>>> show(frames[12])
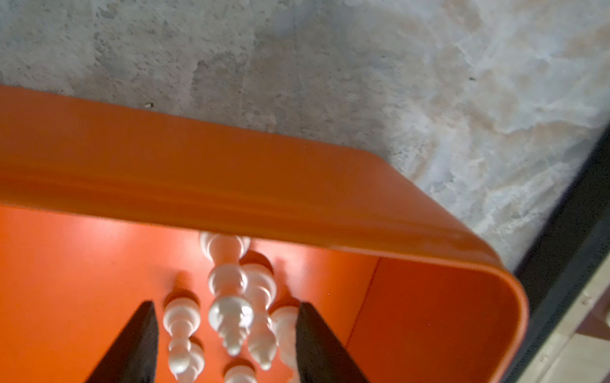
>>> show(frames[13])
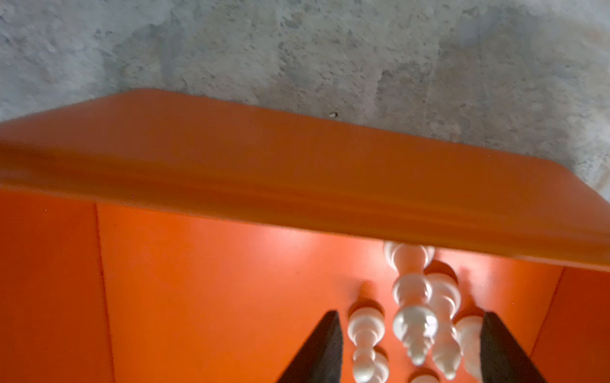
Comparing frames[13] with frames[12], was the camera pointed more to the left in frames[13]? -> yes
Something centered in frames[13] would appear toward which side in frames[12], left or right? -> left
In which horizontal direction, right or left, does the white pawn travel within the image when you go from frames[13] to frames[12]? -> left
